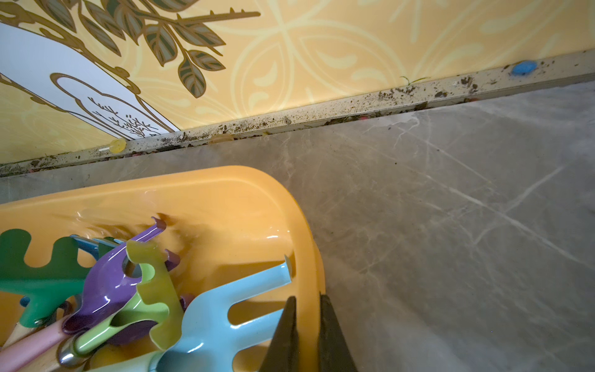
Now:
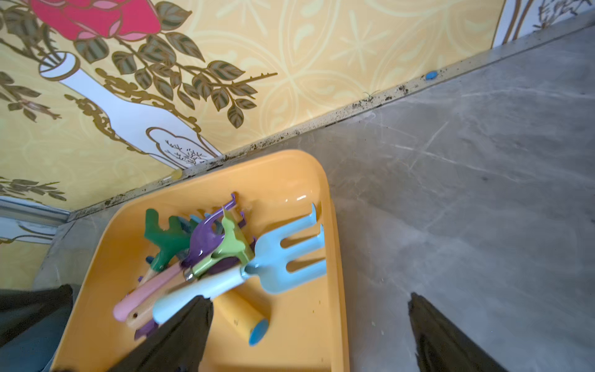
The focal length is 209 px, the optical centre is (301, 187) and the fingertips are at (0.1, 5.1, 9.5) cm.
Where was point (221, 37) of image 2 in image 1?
out of view
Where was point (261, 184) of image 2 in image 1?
[206, 206]
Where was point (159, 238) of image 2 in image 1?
[19, 285]
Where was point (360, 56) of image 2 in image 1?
[416, 7]
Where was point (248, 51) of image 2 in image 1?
out of view
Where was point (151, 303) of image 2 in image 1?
out of view
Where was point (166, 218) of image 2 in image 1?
[50, 242]
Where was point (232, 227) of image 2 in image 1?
[150, 273]
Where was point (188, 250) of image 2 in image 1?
[82, 299]
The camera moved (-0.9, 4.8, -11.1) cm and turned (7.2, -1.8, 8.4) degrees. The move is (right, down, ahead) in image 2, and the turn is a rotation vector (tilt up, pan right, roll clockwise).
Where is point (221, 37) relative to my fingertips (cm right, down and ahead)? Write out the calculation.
Same point in image 1: out of view, so can't triangulate
Depth by eye ≈ 23.7 cm
Right of the camera ≈ -9.1 cm
Down from the camera ≈ -15.8 cm
From the fingertips = (right, down, depth) − fingertips = (-9.1, -15.8, 23.7) − (0.1, 5.1, 9.5) = (-9.2, -20.9, 14.2) cm
If I closed now, would that point be between the fingertips? no
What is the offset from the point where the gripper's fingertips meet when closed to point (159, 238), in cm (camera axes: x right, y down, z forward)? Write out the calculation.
Same point in image 1: (19, 285)
Lens distortion: small
Without the rotation = (19, 285) rotated by (-7.2, 1.8, -8.4) degrees = (34, 357)
Disparity in x = 34 − 159 = -125 px
Pixels from centre = 34 − 301 = -267 px
Depth = (focal length × move right − pixels from centre × move ahead) ÷ disparity = (209 × (-0.9) − (-267) × (-11.1)) ÷ (-125) = (-188.1 − 2963.7) ÷ (-125) = -3151.8 ÷ (-125) = 25.2 cm
Right of the camera ≈ -17.2 cm
Down from the camera ≈ 5.7 cm
From the fingertips = (right, down, depth) − fingertips = (-17.2, 5.7, 25.2) − (0.1, 5.1, 9.5) = (-17.3, 0.6, 15.7) cm
If I closed now, would that point be between the fingertips? no
